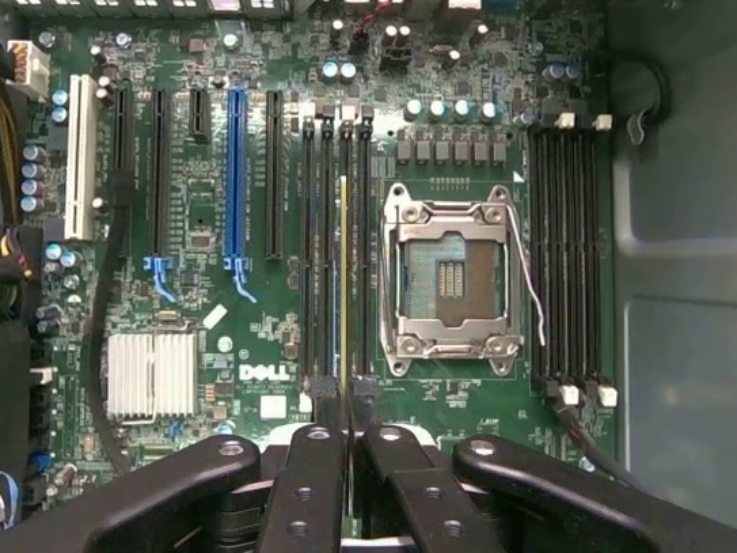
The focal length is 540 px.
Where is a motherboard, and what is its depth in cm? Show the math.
Pixel: (301, 199)
Edges: (45, 261), (540, 226)
Size in pixels = √((540 - 45)² + (261 - 226)²) = 496 px
Physical size ≈ 26.5 cm
Depth = focal length · physical size / size in pixels = 540 · 26.5 / 496 = 28.9 cm
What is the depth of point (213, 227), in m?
0.29
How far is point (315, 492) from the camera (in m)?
0.09
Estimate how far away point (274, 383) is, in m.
0.28
